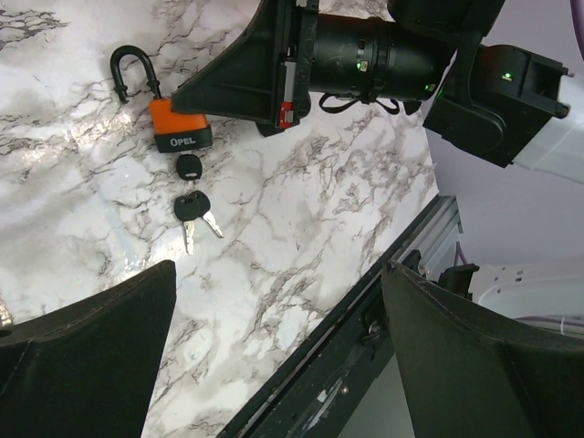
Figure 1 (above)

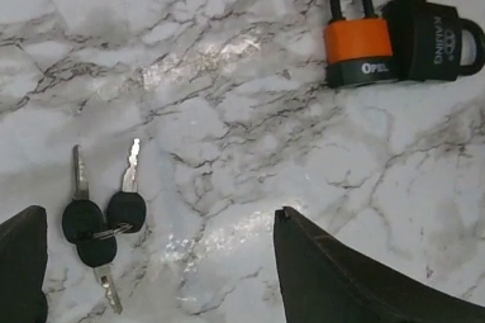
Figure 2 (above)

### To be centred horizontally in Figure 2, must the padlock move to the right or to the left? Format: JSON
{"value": "left"}

